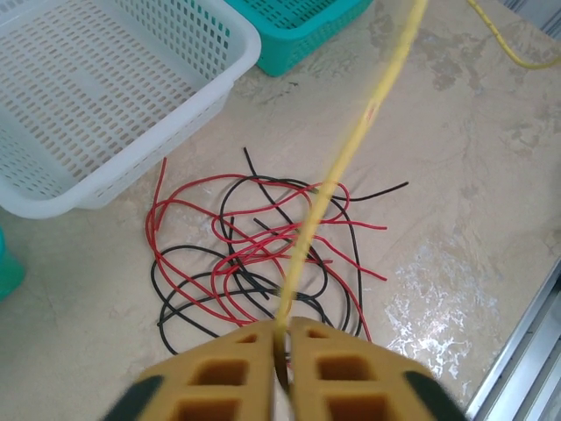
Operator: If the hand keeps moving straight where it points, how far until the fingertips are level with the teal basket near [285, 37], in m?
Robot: Close to 0.298 metres.
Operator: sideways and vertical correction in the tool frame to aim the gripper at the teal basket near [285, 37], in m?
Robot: It's 0.005 metres right and 0.076 metres up.
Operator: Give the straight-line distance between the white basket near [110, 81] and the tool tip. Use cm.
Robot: I'd put it at 41.8 centimetres.
